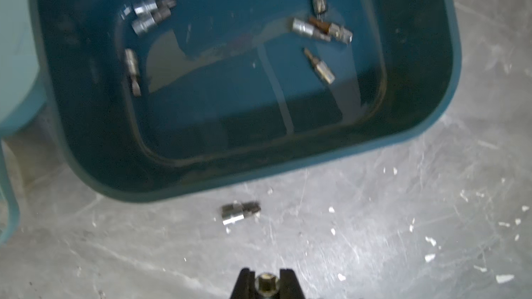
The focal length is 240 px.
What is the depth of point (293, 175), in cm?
20.9
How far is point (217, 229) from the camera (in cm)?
20.8
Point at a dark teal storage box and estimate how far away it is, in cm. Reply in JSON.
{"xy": [236, 115], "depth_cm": 20.5}
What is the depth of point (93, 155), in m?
0.150
